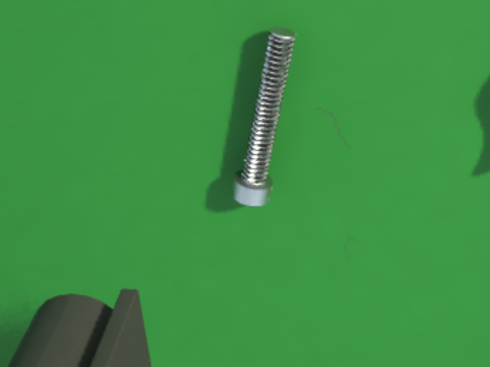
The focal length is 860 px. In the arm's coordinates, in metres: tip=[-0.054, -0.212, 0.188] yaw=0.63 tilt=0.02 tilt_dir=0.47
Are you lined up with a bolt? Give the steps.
Bolt: pixel (264, 122)
Going straight down, the gripper lands at: (358, 57)
Error right in the image ≈ -0.021 m
Error up in the image ≈ -0.012 m
Image right, in the arm's axes = (cos(yaw), sin(yaw)) = (cos(0.63), sin(0.63)) = (0.808, 0.589)
Image up, in the arm's axes = (-sin(yaw), cos(yaw)) = (-0.589, 0.808)
Move = error right × image right + error up × image up = -0.021 × (0.808, 0.589) + (-0.012) × (-0.589, 0.808) = (-0.010, -0.022) m
New position = tip + move = (-0.054, -0.212) + (-0.010, -0.022) = (-0.064, -0.234) m
Distance to move = √((-0.010)² + (-0.022)²) = 0.024 m
Lined up (within 0.02 m)? 0.024 ≥ 0.02, so no
